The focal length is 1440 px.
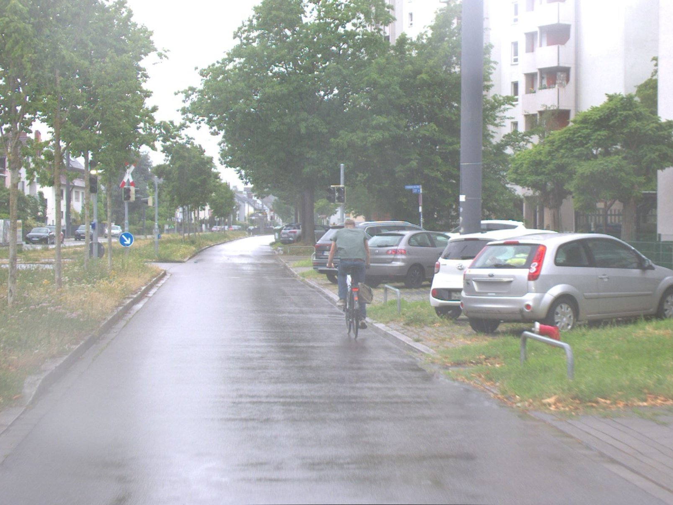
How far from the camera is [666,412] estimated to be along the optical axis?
1177 cm

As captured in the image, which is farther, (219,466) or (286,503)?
(219,466)

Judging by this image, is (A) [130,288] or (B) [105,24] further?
(B) [105,24]

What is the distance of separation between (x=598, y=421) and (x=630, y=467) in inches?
85.4

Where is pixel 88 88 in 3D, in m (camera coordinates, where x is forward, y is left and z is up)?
(24.75, 4.24, 2.79)

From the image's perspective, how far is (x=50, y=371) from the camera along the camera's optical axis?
45.0 feet

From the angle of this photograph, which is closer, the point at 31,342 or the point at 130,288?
the point at 31,342

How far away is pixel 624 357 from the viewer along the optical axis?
15.1 m

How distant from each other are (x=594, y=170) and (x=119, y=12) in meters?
17.7

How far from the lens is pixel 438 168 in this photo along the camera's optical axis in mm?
76298

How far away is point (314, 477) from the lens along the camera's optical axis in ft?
28.8

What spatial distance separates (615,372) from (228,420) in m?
3.77

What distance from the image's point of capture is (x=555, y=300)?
19793 millimetres

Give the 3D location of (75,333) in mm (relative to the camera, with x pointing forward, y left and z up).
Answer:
(16846, 3039, -933)

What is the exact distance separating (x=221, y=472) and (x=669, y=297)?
13700 mm

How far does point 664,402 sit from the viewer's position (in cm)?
1236

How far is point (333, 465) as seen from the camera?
30.0ft

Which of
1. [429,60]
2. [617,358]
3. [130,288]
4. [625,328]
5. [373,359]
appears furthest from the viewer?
[429,60]

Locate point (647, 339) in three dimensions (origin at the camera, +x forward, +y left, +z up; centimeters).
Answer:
(1754, -380, -106)

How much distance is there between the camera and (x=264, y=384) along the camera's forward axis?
1357 cm

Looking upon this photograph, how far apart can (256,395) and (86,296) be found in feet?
30.4

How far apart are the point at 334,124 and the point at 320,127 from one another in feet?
11.2

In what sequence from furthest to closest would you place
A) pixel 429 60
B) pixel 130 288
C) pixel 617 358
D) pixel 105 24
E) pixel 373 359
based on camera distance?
1. pixel 429 60
2. pixel 105 24
3. pixel 130 288
4. pixel 373 359
5. pixel 617 358
